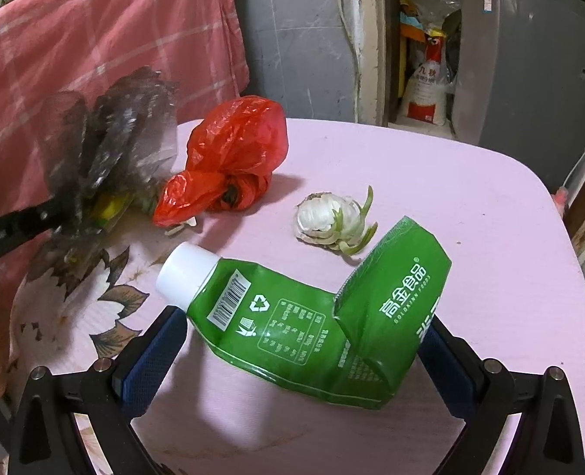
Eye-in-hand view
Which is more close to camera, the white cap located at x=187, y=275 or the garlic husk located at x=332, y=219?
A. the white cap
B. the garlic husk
A.
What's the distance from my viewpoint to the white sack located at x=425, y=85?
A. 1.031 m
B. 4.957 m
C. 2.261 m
A.
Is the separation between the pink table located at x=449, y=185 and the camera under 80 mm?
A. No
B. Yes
A.
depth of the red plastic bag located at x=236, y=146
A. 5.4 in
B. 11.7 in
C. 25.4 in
A.
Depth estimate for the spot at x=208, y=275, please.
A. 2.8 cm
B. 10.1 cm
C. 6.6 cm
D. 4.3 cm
B.
